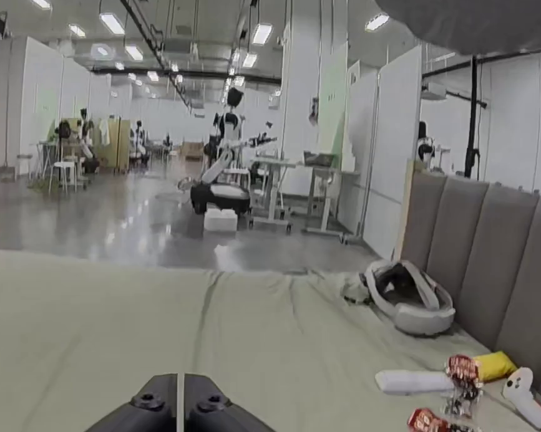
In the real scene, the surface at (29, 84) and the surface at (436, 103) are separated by 32ft, point to point.
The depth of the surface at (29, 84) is 18ft.
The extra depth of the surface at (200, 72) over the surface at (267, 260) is 14ft.
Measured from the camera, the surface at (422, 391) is 2ft away.
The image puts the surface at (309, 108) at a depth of 19ft.
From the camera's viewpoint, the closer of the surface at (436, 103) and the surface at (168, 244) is the surface at (168, 244).
